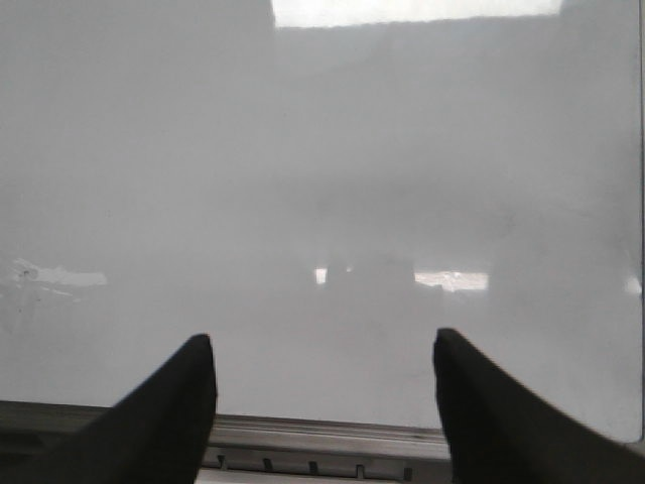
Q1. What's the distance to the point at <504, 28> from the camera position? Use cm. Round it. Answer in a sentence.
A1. That's 30 cm.

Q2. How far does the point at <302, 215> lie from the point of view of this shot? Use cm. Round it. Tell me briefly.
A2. Approximately 32 cm.

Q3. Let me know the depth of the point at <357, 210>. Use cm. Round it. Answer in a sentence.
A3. The point at <357, 210> sits about 32 cm away.

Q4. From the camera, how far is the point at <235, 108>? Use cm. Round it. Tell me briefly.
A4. Roughly 32 cm from the viewpoint.

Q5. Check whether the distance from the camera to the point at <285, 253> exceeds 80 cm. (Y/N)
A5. N

